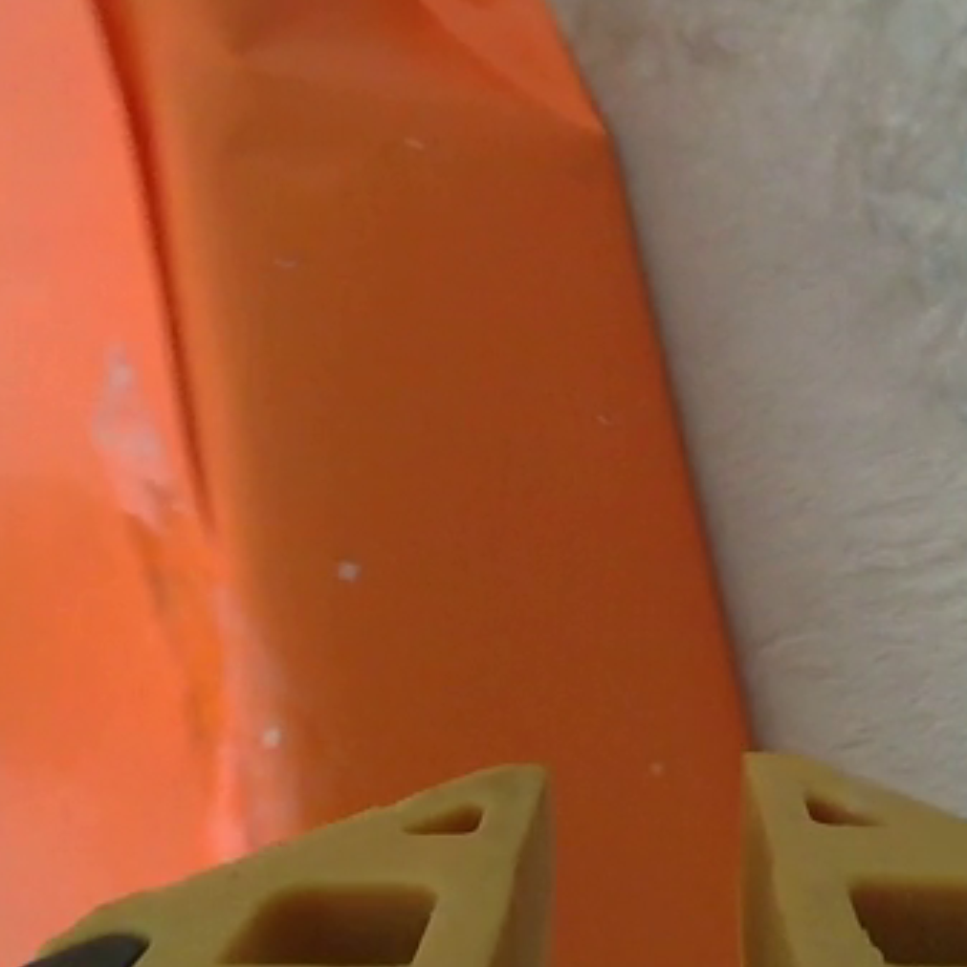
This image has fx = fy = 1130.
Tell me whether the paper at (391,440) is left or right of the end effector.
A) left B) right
A)
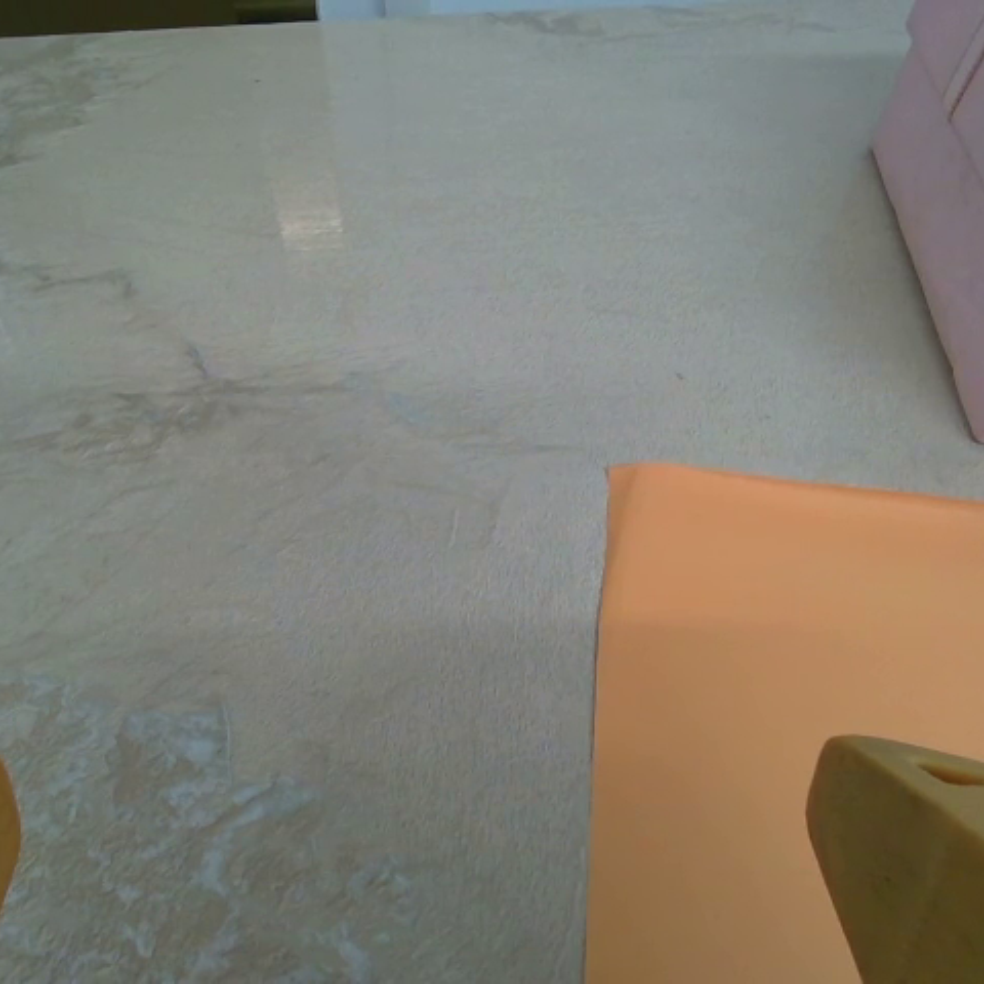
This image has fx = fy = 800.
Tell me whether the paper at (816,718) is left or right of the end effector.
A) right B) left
A)
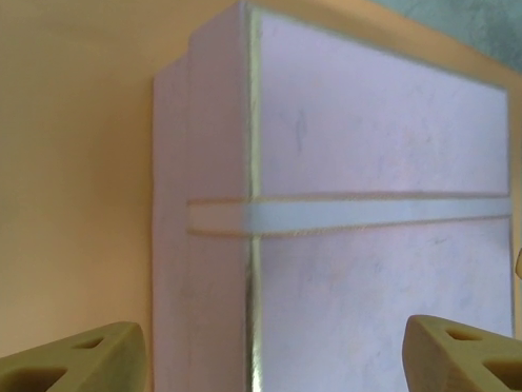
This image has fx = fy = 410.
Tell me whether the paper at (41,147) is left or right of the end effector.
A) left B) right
A)
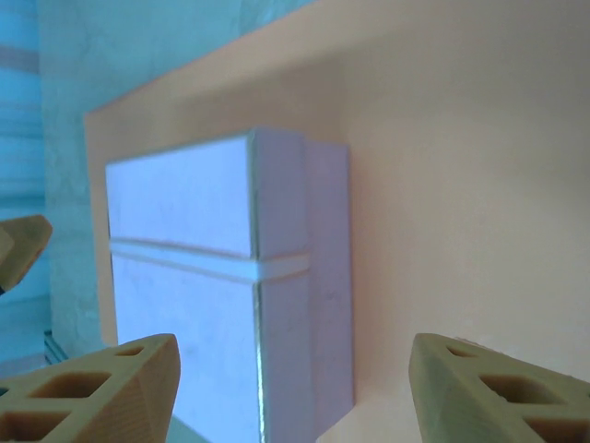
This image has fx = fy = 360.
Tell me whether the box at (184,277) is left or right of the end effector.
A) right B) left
B)
